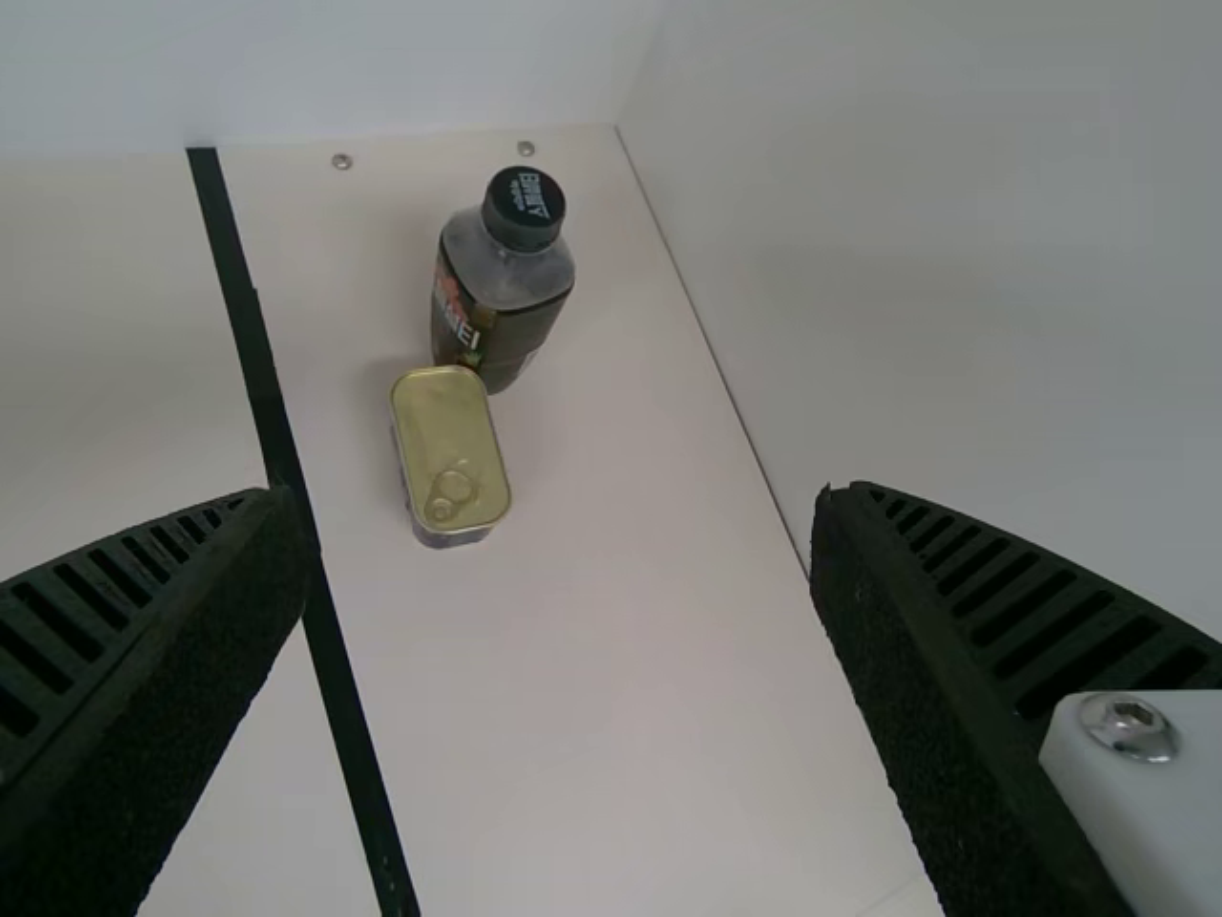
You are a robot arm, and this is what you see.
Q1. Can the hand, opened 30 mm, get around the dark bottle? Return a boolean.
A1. False

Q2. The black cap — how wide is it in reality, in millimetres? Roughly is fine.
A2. Roughly 37 mm.

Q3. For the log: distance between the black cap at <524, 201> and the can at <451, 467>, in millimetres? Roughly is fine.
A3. Roughly 152 mm.

